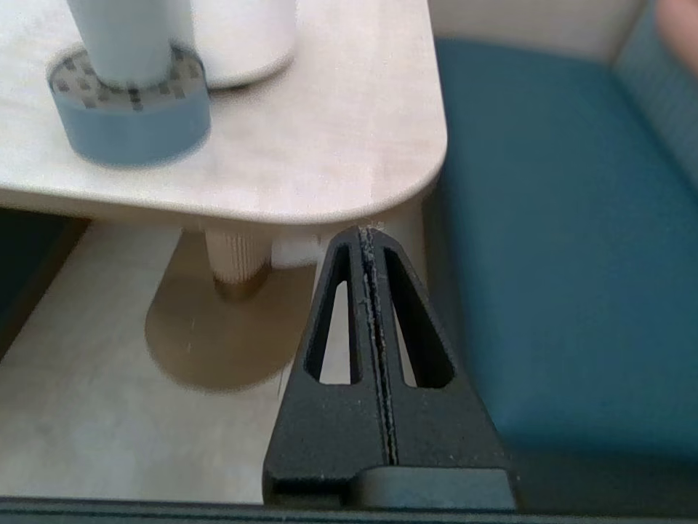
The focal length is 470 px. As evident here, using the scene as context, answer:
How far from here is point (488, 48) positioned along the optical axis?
1309 mm

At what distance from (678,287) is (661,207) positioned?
0.206 metres

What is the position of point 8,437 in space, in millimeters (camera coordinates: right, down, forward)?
(-682, 350, 884)

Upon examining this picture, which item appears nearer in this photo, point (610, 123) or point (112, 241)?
point (610, 123)

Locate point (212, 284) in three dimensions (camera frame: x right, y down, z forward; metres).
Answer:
(-0.357, 0.058, 1.201)

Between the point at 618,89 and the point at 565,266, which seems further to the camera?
the point at 618,89

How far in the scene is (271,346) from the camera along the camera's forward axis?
1.104 metres

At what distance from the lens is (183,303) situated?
1.151 metres

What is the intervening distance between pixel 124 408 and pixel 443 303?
2.268 feet

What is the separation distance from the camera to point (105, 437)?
2.990 feet

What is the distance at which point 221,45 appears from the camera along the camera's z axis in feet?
1.344

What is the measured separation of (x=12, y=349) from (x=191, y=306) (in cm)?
40.2

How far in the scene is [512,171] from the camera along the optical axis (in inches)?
36.56

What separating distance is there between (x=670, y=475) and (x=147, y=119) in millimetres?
741

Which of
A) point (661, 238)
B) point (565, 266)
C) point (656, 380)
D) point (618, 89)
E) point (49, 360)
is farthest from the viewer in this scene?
point (618, 89)

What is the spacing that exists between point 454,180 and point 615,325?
0.377 metres

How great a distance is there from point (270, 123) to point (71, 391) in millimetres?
853

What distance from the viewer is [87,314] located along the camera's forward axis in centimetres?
108.8

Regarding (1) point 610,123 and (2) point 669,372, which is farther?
(1) point 610,123

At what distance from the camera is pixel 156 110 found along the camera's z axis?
0.338 meters

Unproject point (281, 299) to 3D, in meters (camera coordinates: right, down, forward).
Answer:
(-0.175, 0.096, 1.196)

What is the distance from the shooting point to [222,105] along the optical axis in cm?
43.4

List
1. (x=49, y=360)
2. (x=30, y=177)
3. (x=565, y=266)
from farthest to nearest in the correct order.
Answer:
(x=49, y=360) > (x=565, y=266) > (x=30, y=177)
